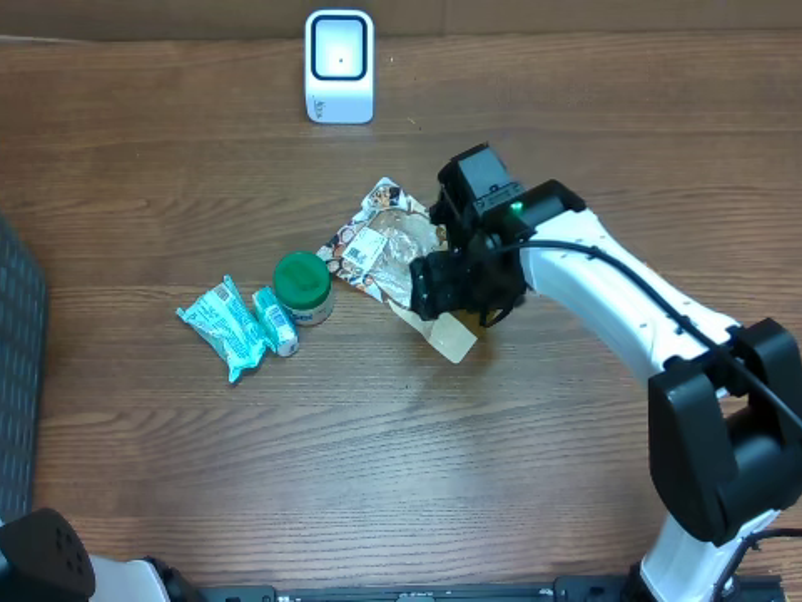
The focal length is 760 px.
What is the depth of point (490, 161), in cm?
69.4
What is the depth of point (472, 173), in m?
0.69
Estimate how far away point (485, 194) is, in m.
0.69
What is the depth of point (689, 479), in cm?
47.2
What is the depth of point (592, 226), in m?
0.59
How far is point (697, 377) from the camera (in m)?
0.46
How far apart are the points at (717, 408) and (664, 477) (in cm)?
7.4
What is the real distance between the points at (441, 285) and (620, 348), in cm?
27.4
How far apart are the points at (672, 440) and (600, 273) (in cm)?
13.3
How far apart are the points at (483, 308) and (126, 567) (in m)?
0.42
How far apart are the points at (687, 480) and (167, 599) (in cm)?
45.3
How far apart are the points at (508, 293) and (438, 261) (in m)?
0.08
